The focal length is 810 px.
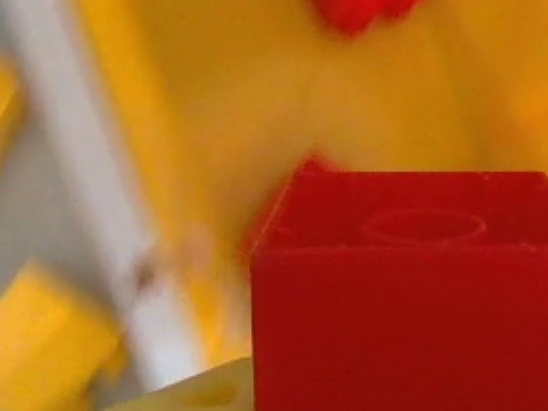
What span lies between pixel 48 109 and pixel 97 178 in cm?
1.7

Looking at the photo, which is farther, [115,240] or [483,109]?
[483,109]

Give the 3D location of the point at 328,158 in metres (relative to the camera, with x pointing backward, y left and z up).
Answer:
(-0.250, -0.017, 0.015)

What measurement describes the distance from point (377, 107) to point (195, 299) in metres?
0.113

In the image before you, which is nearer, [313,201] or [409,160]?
[313,201]

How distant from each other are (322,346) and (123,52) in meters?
0.116

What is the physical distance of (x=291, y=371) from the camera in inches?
2.54

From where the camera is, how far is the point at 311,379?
0.064 m

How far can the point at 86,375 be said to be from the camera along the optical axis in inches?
8.49

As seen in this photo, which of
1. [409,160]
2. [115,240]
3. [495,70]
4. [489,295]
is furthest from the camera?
[409,160]

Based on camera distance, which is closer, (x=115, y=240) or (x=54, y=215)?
(x=115, y=240)

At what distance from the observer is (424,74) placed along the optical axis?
25.8cm

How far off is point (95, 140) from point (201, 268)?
0.033m

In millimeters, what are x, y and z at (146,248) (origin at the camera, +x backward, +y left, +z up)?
(-164, 24, -8)

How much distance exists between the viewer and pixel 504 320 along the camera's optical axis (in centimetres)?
6.2

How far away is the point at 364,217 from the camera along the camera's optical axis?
0.076 meters

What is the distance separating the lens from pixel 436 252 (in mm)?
62

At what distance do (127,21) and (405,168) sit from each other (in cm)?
11.5

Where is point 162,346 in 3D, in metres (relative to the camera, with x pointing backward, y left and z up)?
(-0.163, 0.020, -0.026)

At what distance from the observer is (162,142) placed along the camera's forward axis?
0.166 metres

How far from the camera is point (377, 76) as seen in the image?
255 millimetres

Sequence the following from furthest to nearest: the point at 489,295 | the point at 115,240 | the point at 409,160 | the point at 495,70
the point at 409,160, the point at 495,70, the point at 115,240, the point at 489,295

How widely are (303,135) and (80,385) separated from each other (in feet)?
0.302
